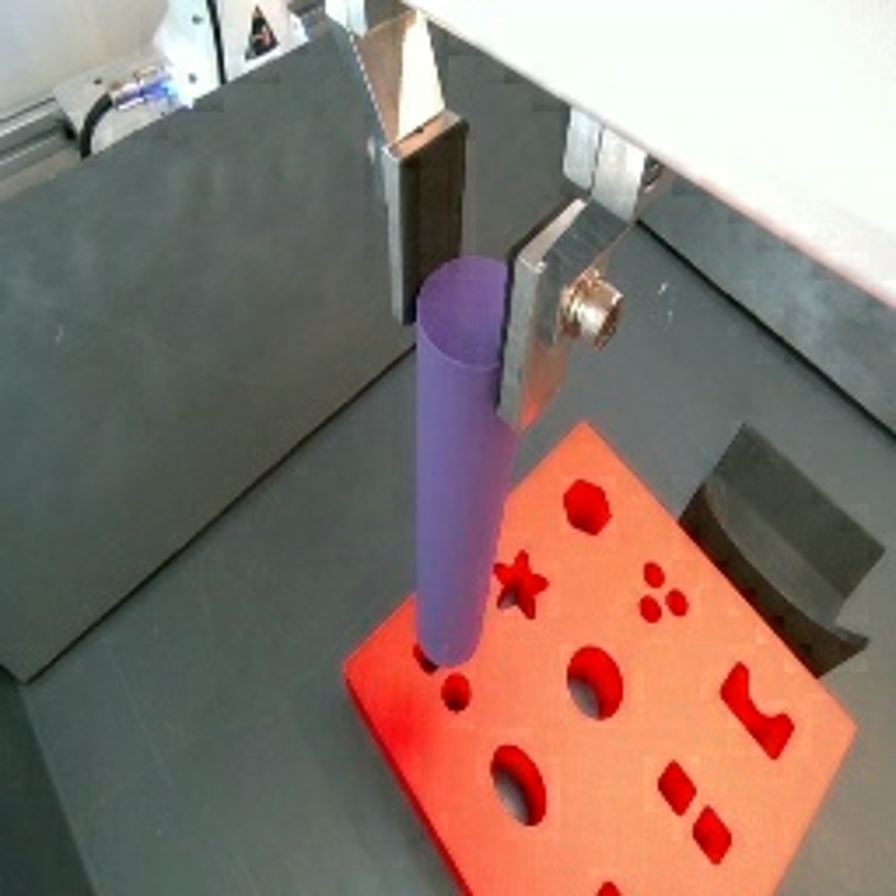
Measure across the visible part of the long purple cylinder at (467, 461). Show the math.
True size ≈ 3.0 cm
Edge pixels: (419, 461), (510, 462)
Size in the image = √((510 - 419)² + (462 - 461)²) = 91 px
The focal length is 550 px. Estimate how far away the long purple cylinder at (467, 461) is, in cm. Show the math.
Depth = focal length × true size / size in the image = 550 × 3.0 / 91 = 18.1 cm
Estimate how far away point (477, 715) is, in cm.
32.4
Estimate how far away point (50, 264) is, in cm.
35.4
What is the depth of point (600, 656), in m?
0.350
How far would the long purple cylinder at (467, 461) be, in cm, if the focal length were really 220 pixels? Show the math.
Depth = focal length × true size / size in the image = 220 × 3.0 / 91 = 7.3 cm
